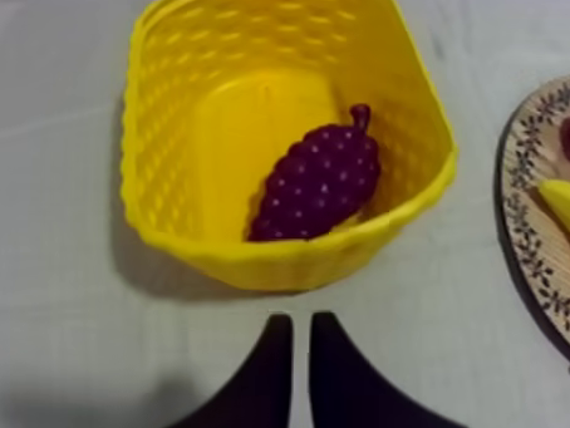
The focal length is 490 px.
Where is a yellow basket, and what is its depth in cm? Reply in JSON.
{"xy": [258, 62], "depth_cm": 41.4}
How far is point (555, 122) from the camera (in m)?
0.390
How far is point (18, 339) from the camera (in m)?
0.341
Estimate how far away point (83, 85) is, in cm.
44.1
